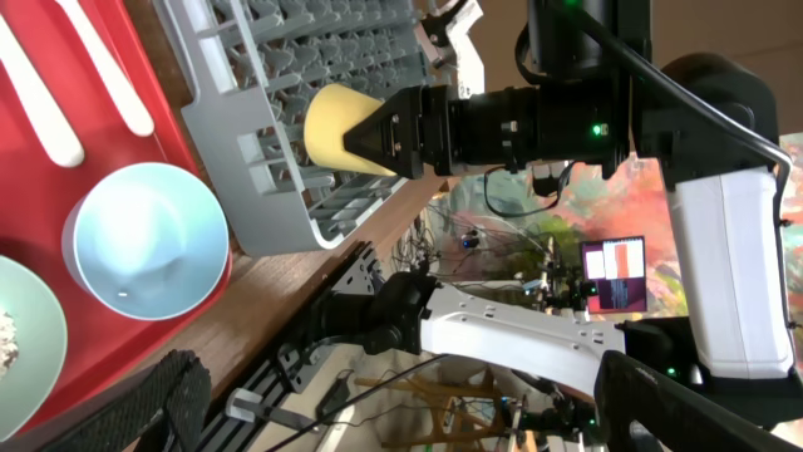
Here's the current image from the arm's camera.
In the left-right direction, the mint-green bowl at x=29, y=301 is displaced from the claw by 9.0 inches to the left.
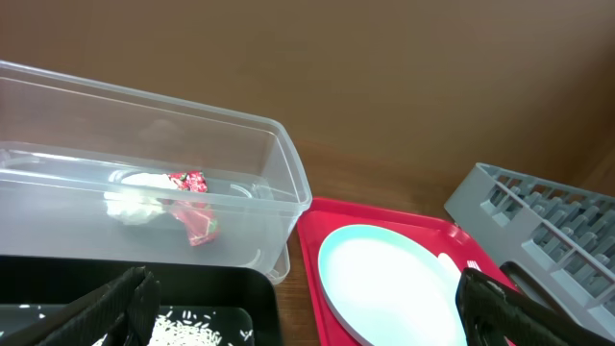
In the left-right direction, the black tray at x=43, y=282 is displaced from the claw by 7.4 inches to the left.
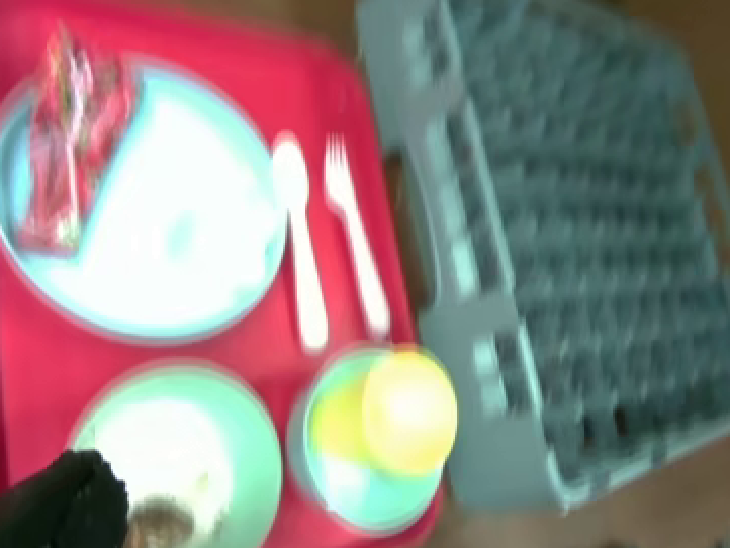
In the left-right direction, the red wrapper at x=85, y=79 is displaced from the claw by 8.5 inches to the left.
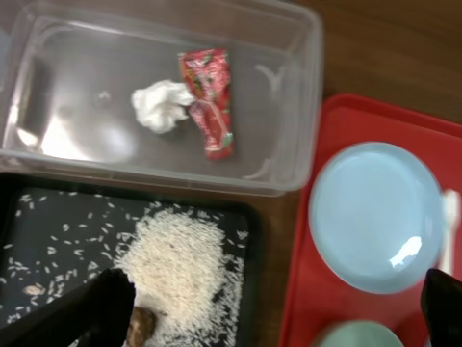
In the left-right direction, the light-blue plate at x=376, y=215 is displaced from the claw by 5.0 inches to the right.
